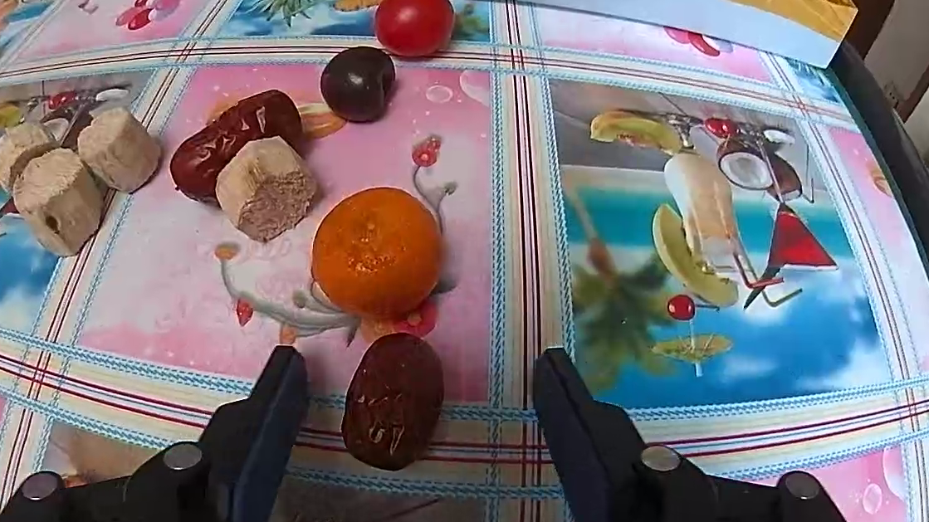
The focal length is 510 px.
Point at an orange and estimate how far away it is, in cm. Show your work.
Location: (375, 264)
Opposite edges: (312, 252), (442, 252)
Size in pixels = 442 - 312 = 130 px
True size ≈ 3.2 cm
Depth = focal length · true size / size in pixels = 510 · 3.2 / 130 = 12.6 cm
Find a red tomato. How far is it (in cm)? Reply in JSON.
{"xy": [413, 20], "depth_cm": 18.2}
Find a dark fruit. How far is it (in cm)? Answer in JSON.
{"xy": [357, 80], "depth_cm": 16.5}
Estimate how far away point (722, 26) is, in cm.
21.0
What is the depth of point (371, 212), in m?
0.125
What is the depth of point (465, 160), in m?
0.169
